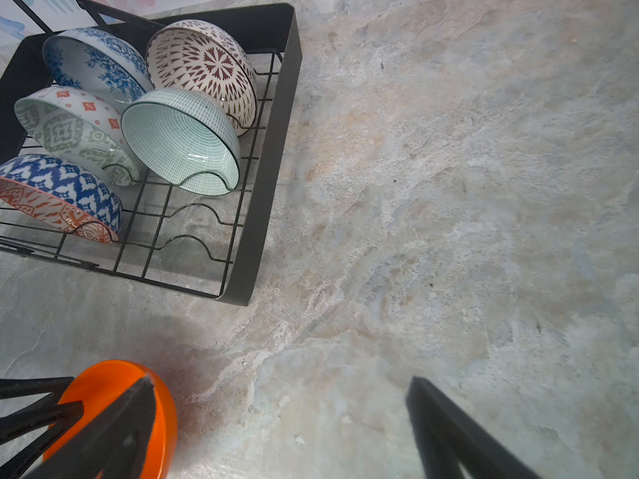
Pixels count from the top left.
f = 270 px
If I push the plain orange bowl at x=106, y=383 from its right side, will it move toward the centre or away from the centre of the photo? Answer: away from the centre
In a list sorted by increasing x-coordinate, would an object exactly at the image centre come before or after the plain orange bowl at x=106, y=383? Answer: after
